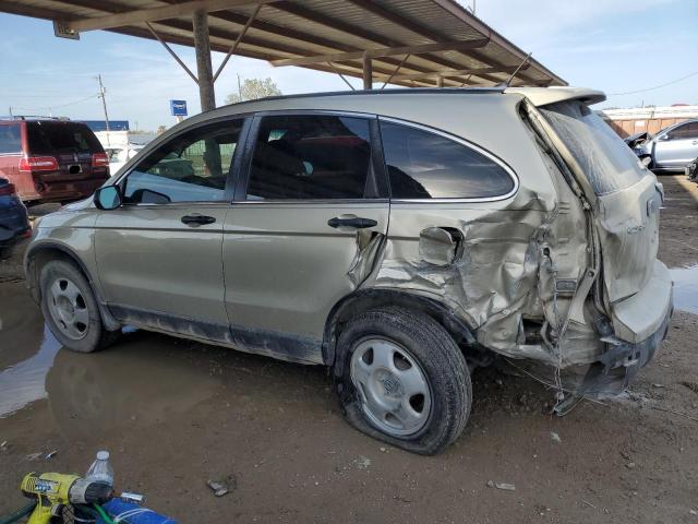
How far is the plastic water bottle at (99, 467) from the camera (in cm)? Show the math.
Edges: (100, 450), (100, 482)
True span ≈ 10.0 cm
Apparent span = 482 − 450 = 32 px
Focal length ≈ 540 px
Depth = focal length × true span / apparent span = 540 × 10.0 / 32 = 168.8 cm
